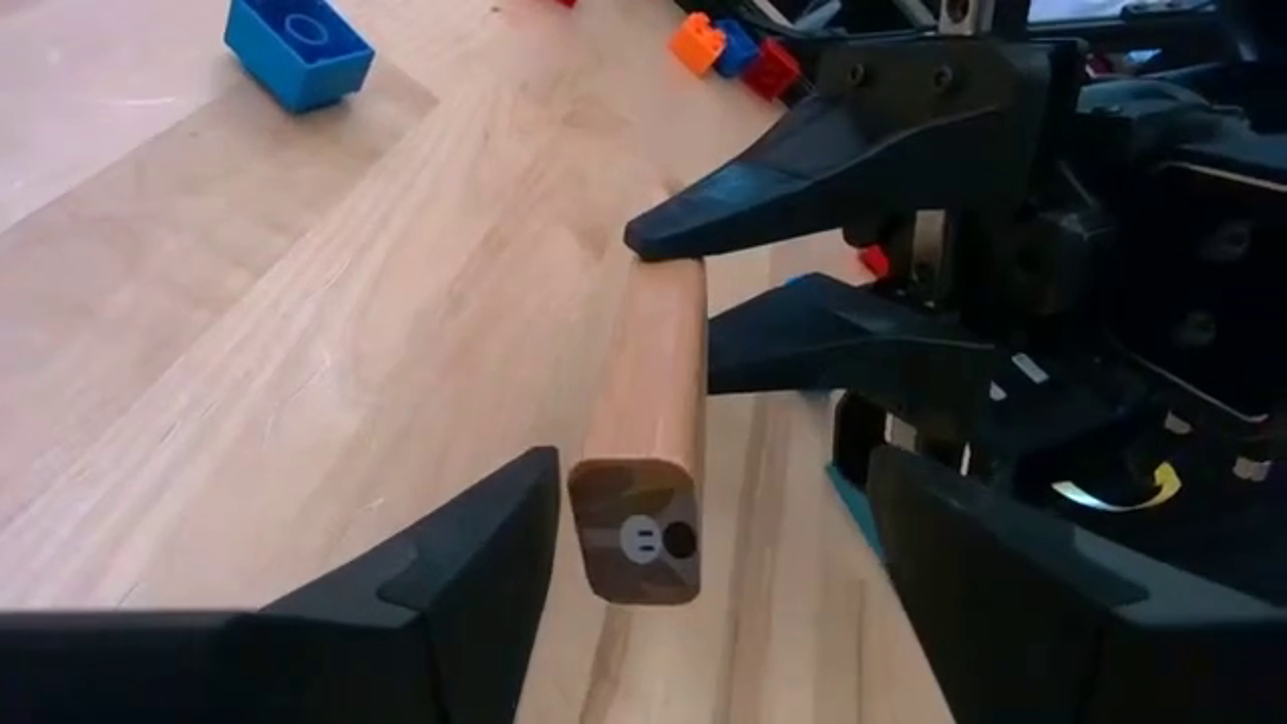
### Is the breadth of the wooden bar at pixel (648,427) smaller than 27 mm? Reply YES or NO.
YES

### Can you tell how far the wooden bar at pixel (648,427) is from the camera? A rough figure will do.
9 cm

